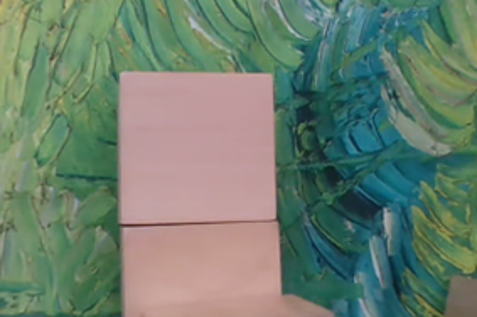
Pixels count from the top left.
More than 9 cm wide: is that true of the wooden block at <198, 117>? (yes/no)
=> No.
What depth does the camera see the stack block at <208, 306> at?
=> 28.6 cm.
